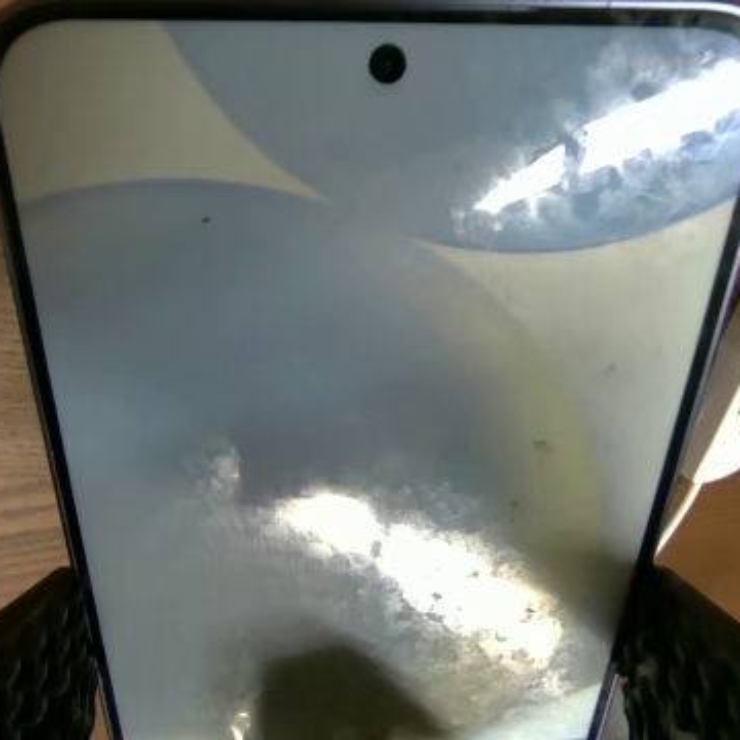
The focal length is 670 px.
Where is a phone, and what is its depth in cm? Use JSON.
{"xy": [377, 216], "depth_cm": 6.6}
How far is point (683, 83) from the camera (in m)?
0.060
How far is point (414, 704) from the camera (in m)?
0.097
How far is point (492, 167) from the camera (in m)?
0.064
